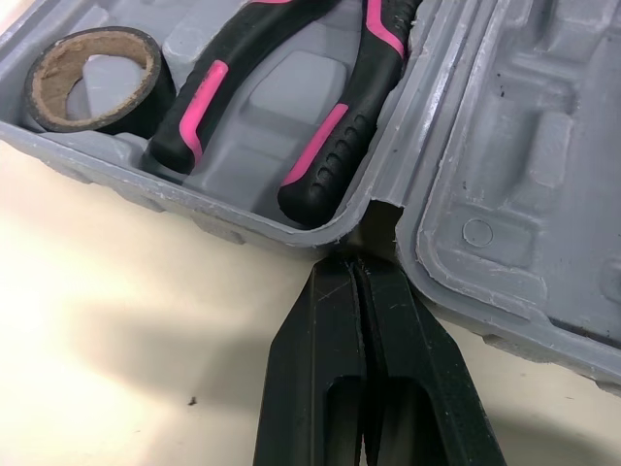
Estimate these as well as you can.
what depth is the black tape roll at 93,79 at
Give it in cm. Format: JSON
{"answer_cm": 11.2}
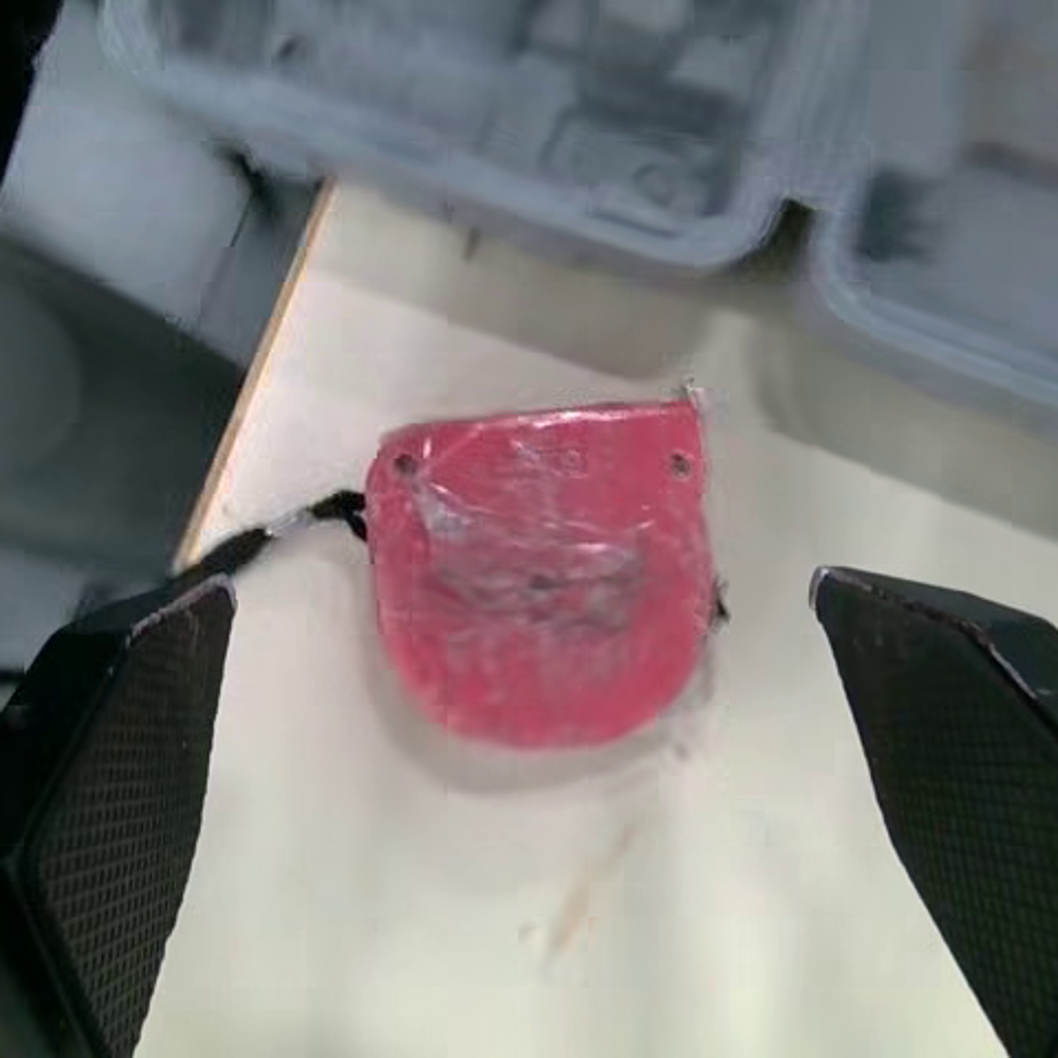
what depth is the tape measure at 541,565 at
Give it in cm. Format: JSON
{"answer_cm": 14.1}
